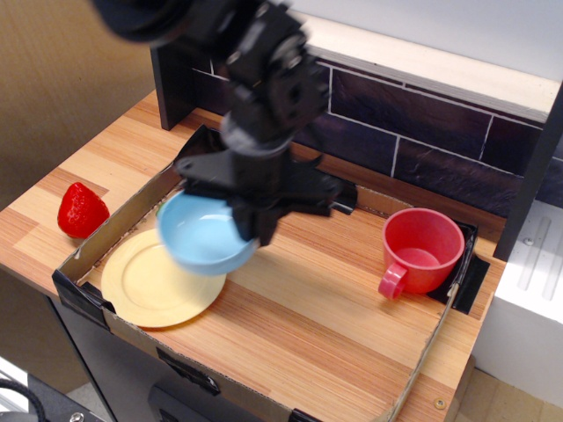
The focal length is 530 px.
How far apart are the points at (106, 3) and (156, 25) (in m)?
0.021
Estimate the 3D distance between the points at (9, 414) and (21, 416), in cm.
0.6
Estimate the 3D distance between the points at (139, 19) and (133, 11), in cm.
0.4
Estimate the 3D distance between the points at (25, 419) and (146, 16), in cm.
19.8
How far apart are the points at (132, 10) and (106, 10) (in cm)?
1.2
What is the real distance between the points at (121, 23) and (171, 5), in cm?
2.0
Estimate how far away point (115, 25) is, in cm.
17.9
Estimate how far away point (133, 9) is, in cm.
17.4
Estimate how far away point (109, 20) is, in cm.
18.0
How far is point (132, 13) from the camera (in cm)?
17.5
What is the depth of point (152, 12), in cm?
17.0
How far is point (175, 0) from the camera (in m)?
0.168
